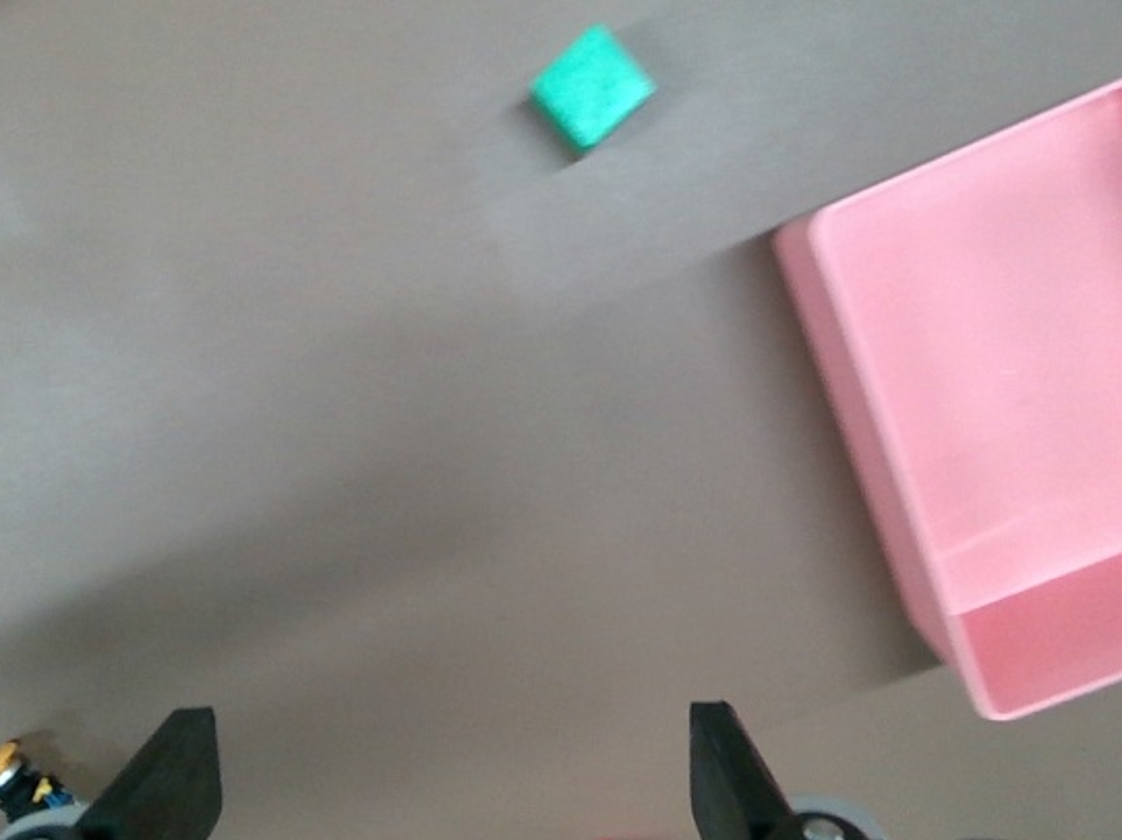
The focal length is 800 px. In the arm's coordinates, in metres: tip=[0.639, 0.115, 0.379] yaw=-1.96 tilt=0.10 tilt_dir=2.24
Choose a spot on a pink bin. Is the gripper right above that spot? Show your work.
Pink bin: at (858, 369)
Going straight down, the gripper lands at: (513, 398)
Offset right in the picture ≈ 0.193 m
Offset up in the picture ≈ 0.030 m
Picture right, in the arm's axes = (cos(yaw), sin(yaw)) = (cos(-1.96), sin(-1.96)) = (-0.379, -0.925)
Picture up, in the arm's axes = (-sin(yaw), cos(yaw)) = (0.925, -0.379)
Move = offset right · picture right + offset up · picture up = 0.193 · (-0.379, -0.925) + 0.030 · (0.925, -0.379) = (-0.045, -0.190) m
New position = tip + move = (0.639, 0.115) + (-0.045, -0.190) = (0.594, -0.075) m
Length of the move = √((-0.045)² + (-0.190)²) = 0.195 m
Lined up (within 0.02 m)? 0.195 ≥ 0.02, so no
